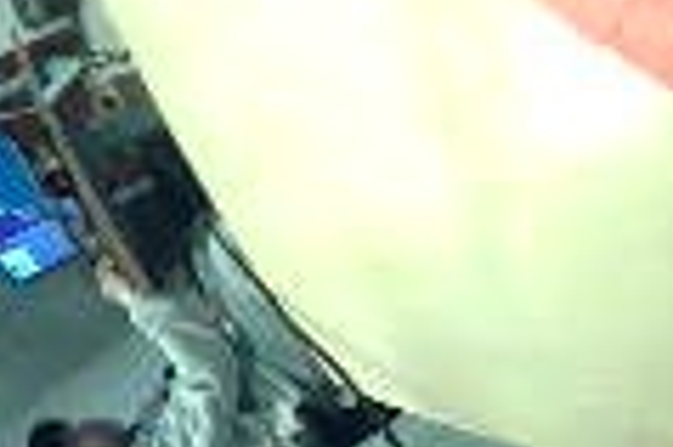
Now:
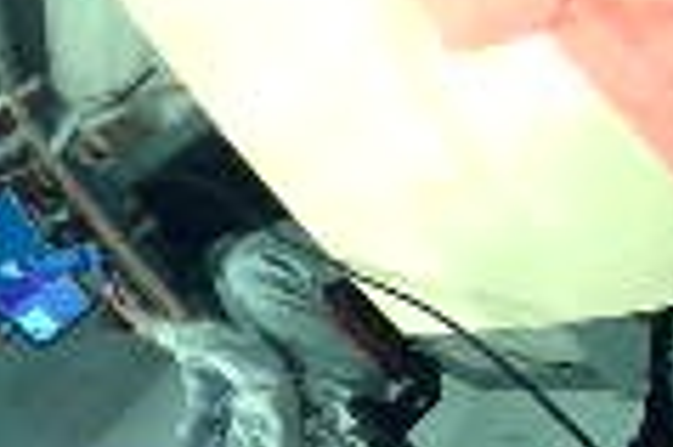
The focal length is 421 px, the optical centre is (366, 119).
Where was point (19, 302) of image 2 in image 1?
[3, 239]
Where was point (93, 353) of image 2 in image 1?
[66, 301]
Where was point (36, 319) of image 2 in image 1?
[17, 258]
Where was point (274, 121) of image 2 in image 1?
[207, 129]
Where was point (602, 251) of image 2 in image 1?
[555, 397]
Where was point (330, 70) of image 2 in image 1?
[254, 88]
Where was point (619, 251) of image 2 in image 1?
[576, 404]
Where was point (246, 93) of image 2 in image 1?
[182, 90]
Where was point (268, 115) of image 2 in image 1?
[201, 122]
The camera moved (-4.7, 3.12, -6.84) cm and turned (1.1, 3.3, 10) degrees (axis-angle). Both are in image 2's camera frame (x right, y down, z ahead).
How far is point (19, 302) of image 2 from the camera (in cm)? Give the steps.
Same point in image 1: (3, 239)
Lens distortion: too large to triangulate
Depth ≈ 131.6 cm
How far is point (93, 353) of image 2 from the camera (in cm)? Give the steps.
Same point in image 1: (66, 301)
Lens distortion: too large to triangulate
Depth ≈ 169.6 cm
